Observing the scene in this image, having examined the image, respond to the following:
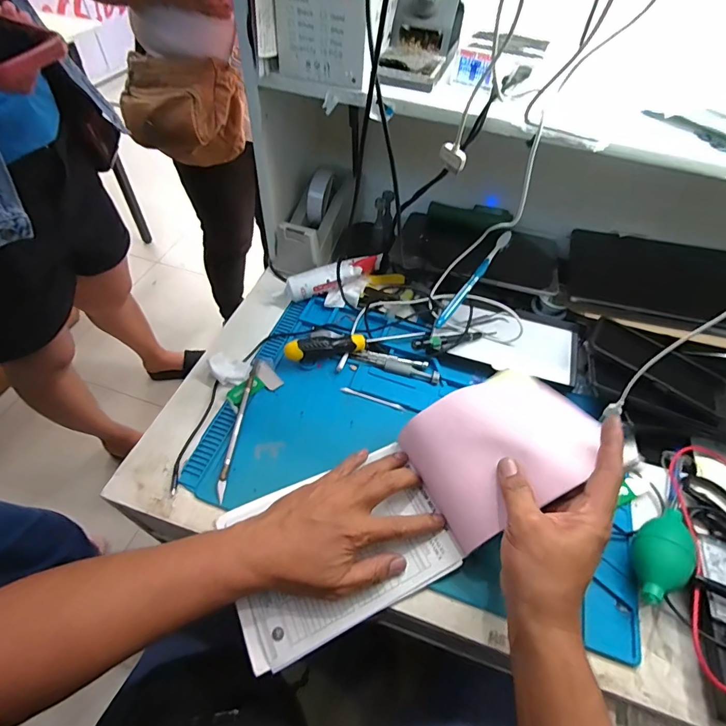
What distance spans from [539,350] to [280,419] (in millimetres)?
360

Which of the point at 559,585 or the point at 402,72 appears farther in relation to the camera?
the point at 402,72

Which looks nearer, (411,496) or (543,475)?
(543,475)

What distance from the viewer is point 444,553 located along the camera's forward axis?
1.334ft

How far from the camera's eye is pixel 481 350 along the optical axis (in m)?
0.559

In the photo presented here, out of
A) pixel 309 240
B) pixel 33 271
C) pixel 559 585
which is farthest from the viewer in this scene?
pixel 33 271

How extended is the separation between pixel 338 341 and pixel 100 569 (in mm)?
334

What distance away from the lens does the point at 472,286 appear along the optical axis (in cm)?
56.5

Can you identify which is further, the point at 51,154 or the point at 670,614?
the point at 51,154

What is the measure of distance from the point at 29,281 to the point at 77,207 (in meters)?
0.153

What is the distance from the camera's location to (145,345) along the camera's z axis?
1.258 m

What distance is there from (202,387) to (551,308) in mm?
514

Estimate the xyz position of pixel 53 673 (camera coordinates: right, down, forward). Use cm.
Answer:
(-22.9, 23.0, 30.3)

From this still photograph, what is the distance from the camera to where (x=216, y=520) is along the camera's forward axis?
0.422 metres

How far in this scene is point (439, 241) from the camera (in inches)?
27.54

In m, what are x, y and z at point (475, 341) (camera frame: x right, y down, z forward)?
(0.156, -0.030, 0.567)

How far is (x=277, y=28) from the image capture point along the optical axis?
41.6 cm

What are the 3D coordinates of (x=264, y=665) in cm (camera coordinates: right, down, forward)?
(-8.7, 26.9, 36.4)

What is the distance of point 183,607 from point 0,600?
5.39 inches

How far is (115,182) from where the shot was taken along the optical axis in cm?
141.8

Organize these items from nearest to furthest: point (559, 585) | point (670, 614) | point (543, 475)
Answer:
point (559, 585) < point (543, 475) < point (670, 614)

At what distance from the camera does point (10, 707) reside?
29.8 cm

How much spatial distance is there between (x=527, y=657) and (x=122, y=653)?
0.316m
